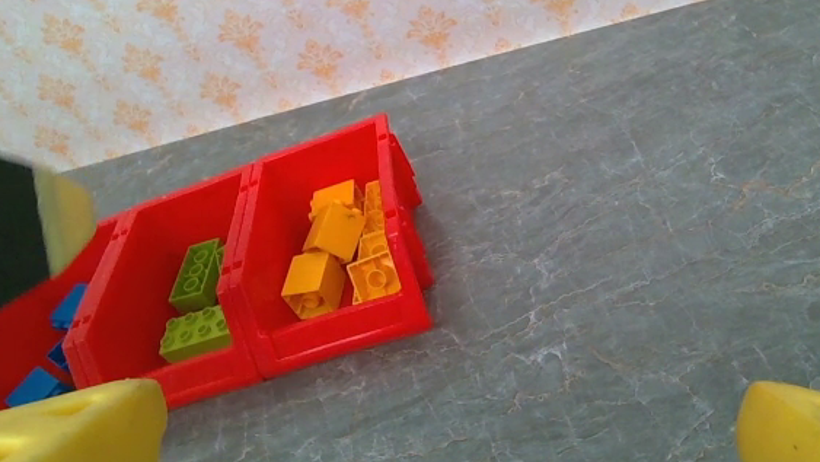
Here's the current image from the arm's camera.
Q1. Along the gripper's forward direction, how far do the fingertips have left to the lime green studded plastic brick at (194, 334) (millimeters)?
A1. 277

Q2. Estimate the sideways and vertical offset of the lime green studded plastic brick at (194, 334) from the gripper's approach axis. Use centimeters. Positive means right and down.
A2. [-19.9, 21.6]

